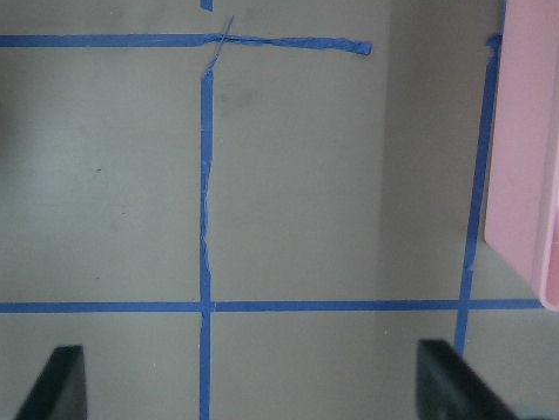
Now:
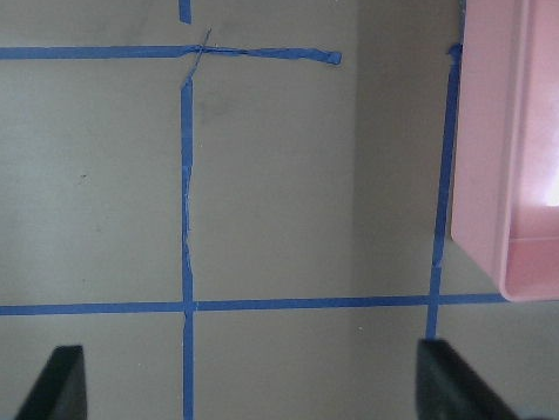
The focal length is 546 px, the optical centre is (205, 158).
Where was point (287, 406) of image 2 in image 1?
[307, 412]
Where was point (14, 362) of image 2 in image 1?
[26, 361]
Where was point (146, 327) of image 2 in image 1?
[161, 328]
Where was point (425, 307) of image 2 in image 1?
[455, 312]
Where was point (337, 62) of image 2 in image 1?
[367, 53]
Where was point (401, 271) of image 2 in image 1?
[430, 274]
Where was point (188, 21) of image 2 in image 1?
[209, 8]
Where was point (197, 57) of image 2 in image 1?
[219, 46]
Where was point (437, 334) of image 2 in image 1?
[466, 340]
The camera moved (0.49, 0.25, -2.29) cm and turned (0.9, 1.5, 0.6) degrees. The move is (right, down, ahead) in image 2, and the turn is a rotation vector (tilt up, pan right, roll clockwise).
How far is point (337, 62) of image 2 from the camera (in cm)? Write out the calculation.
In image 1: (367, 53)
Lens distortion: small
With the camera's turn undone = (367, 53) rotated by (-0.9, -1.5, -0.6) degrees = (350, 61)
Shift in x = 350 − 337 = 13 px
Pixels from centre = 350 − 205 = 145 px
Depth = (focal length × move right − pixels from centre × move ahead) / shift = (546 × 0.49 − 145 × (-2.29)) / 13 = (267.54 − (-332.05)) / 13 = 599.59 / 13 = 46.1 cm
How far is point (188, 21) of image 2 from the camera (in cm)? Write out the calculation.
In image 1: (209, 8)
Lens distortion: small
With the camera's turn undone = (209, 8) rotated by (-0.9, -1.5, -0.6) degrees = (193, 17)
Shift in x = 193 − 188 = 5 px, too small to triangulate
Depth ≈ 46.2 cm
